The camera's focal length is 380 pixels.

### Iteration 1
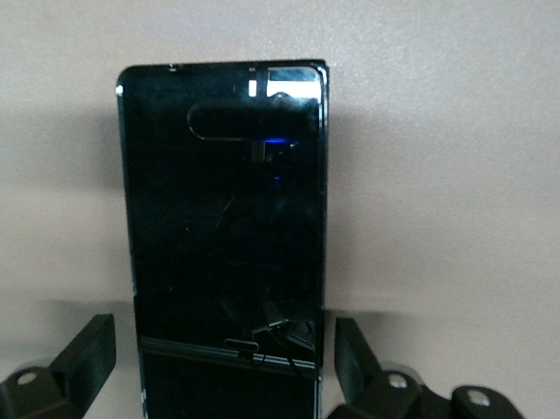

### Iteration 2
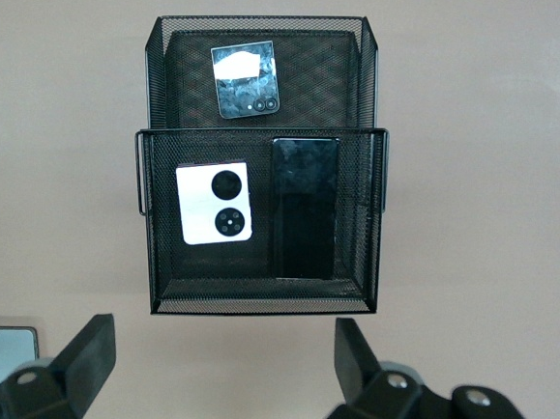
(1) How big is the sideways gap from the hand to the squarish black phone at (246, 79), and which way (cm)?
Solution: right: 0.6 cm
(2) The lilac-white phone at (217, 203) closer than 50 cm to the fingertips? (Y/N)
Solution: Y
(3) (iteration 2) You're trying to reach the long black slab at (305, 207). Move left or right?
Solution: right
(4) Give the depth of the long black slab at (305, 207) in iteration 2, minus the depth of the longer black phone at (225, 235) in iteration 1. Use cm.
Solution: 28.0 cm
